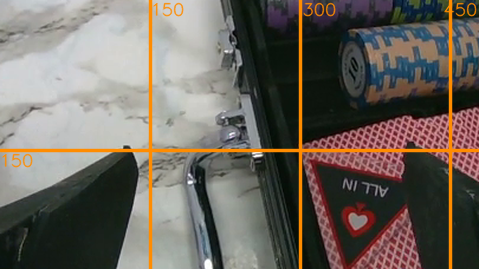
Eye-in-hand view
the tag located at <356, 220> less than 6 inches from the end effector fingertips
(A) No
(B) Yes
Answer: (B)
